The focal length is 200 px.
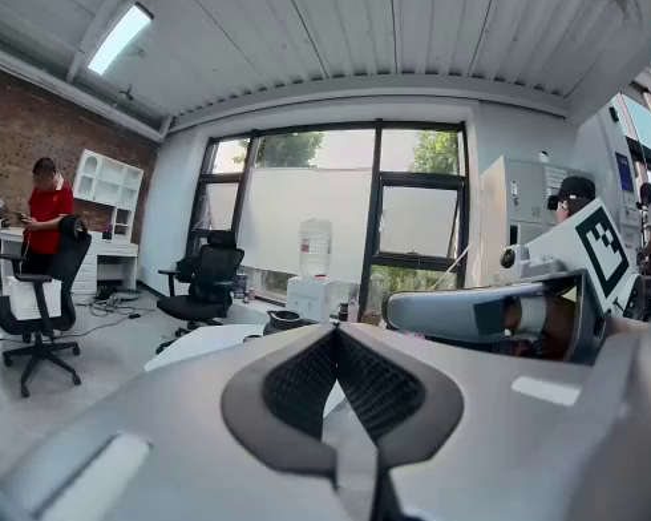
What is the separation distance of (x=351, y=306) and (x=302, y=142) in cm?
193.2

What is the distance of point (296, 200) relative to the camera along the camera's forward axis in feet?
7.143

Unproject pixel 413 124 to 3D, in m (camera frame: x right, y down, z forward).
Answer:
(0.947, -1.428, 1.721)

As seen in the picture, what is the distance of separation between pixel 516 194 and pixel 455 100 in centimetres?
118.1

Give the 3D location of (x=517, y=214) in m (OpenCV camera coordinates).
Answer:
(1.192, -0.240, 0.929)

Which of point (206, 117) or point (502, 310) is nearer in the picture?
point (502, 310)

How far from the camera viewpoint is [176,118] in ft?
7.691

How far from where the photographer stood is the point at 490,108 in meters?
1.219

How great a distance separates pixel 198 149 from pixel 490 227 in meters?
3.622

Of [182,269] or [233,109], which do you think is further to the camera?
[182,269]

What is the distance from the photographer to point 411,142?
180.0 cm

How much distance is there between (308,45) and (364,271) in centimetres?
219.0

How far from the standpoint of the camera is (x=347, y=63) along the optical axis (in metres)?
1.337

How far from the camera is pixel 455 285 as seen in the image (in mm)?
1742

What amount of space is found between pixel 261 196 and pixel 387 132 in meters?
1.672

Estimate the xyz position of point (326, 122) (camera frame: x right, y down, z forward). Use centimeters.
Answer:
(-0.2, -159.3, 200.1)

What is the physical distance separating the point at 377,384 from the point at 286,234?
2232mm

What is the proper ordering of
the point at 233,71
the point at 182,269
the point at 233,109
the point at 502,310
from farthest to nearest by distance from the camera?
the point at 182,269 > the point at 233,109 > the point at 233,71 > the point at 502,310

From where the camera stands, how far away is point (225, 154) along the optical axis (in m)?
2.605

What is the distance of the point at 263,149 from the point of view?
2348mm

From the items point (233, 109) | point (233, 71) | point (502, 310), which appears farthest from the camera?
point (233, 109)

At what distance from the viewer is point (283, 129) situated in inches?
86.00
